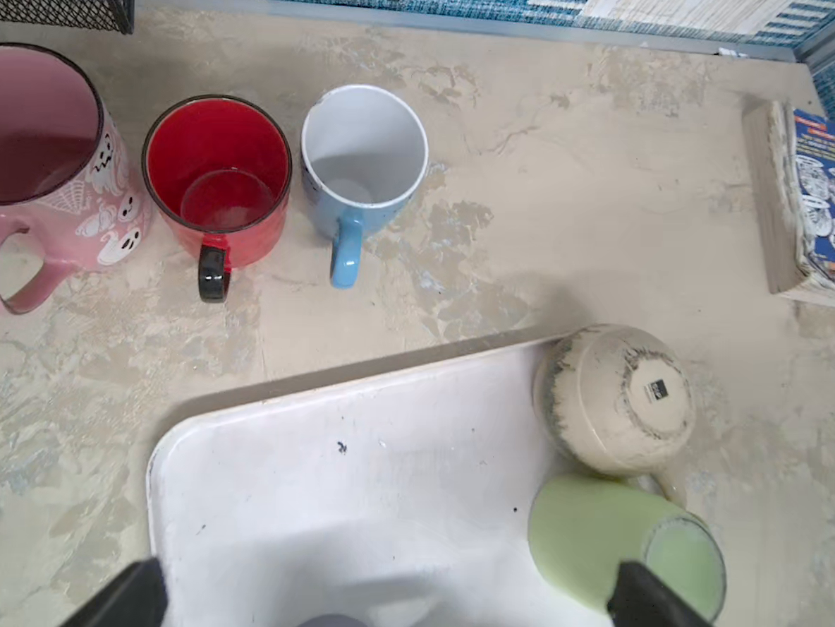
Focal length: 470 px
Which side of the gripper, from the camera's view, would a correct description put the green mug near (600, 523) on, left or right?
right
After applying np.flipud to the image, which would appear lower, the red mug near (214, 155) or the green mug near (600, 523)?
the red mug
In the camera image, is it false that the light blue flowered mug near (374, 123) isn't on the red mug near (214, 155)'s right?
yes
